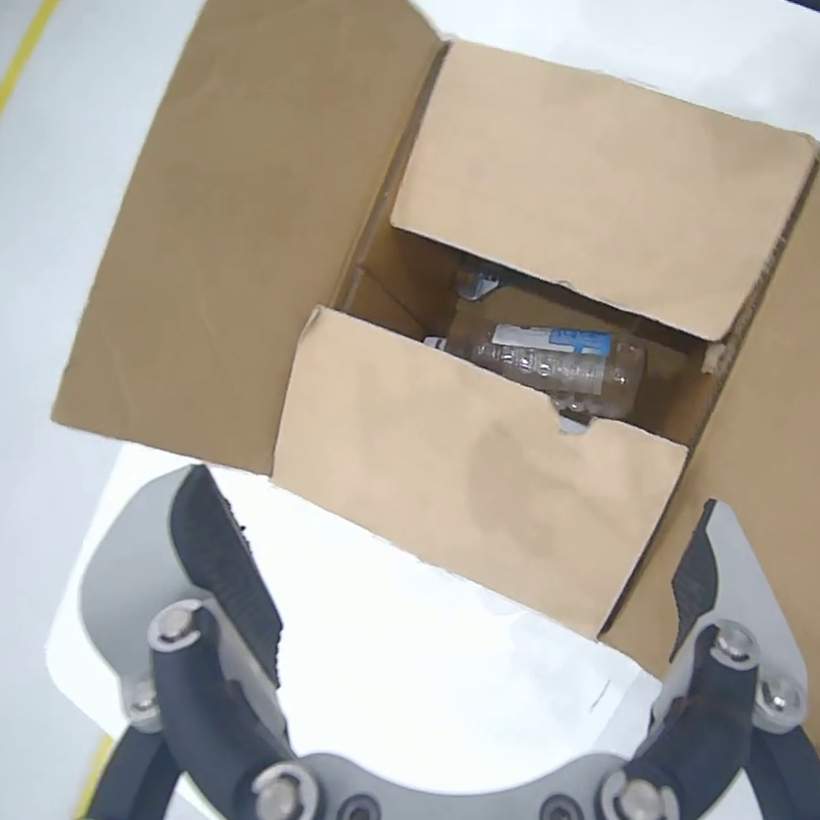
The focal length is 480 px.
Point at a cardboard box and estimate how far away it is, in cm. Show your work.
Pixel: (325, 158)
Opposite edges: (465, 575), (657, 93)
Size in the image = sqrt((657 - 465)**2 + (575 - 93)**2) = 519 px
Real size ~ 30.3 cm
Depth = focal length * real size / size in the image = 480 * 30.3 / 519 = 28.0 cm
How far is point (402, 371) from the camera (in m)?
0.280
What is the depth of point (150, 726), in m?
0.079
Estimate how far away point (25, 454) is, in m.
1.355
